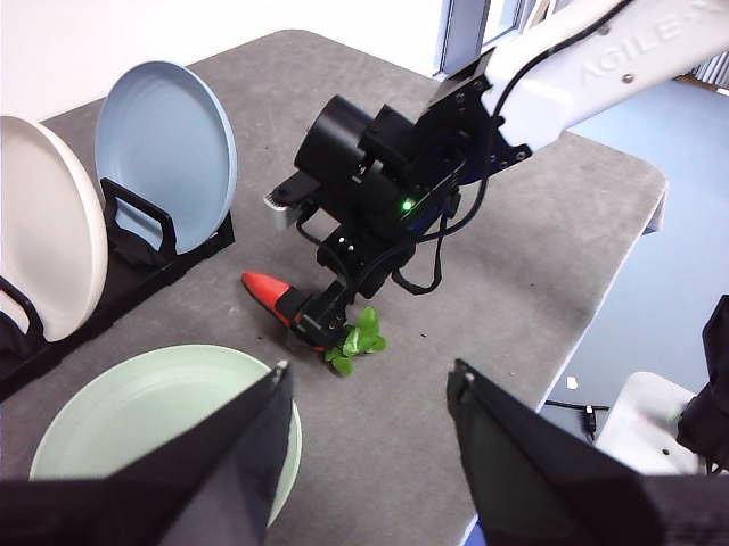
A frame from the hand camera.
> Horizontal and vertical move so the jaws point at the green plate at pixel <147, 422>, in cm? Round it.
19 left / 20 down
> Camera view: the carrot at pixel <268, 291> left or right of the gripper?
left
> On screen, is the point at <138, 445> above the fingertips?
no
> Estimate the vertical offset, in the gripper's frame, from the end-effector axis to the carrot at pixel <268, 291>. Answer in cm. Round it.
13 down
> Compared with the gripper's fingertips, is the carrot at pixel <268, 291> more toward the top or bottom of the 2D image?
top
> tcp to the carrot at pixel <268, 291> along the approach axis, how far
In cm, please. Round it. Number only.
37
